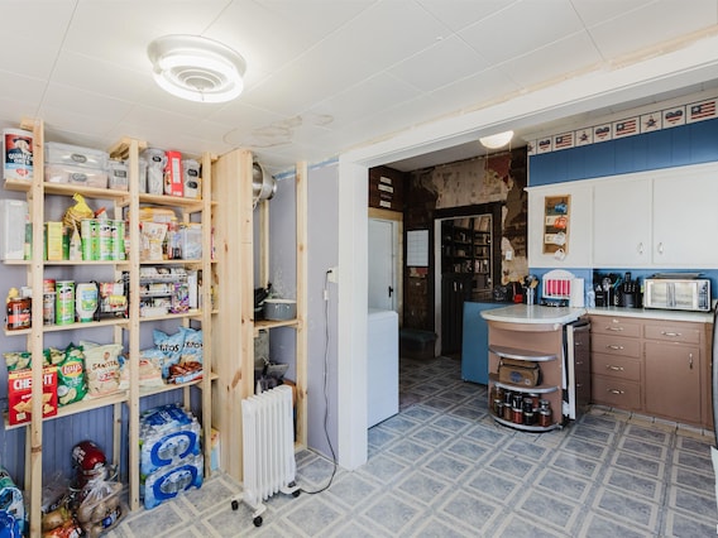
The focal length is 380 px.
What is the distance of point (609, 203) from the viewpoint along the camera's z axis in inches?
145

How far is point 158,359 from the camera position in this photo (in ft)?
8.09

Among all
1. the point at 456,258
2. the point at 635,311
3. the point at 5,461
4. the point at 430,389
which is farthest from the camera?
the point at 456,258

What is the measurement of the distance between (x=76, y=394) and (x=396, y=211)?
4316mm

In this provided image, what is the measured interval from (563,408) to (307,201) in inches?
107

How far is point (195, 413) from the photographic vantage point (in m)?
2.86

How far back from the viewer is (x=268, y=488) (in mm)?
2228

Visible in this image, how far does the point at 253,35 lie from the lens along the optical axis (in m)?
1.26

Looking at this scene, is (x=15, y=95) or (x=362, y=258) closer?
(x=15, y=95)

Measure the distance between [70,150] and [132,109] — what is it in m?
0.58

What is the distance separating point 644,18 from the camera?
121cm

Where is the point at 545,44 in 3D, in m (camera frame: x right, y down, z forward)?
(0.66, -0.80, 1.36)

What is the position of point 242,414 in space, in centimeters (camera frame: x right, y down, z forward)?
(-74, 92, 236)

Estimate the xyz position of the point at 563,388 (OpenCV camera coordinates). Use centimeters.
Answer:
(170, 99, 318)

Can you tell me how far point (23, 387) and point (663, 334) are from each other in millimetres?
4441

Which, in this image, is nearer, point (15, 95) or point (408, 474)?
point (15, 95)

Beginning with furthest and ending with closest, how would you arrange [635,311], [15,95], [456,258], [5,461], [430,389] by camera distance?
[456,258], [430,389], [635,311], [5,461], [15,95]

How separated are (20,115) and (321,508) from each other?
262 cm

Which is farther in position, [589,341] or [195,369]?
[589,341]

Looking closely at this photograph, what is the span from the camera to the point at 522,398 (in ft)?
10.5

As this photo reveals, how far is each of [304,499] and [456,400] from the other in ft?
6.67

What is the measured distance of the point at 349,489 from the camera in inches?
93.4

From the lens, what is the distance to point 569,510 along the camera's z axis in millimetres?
2162
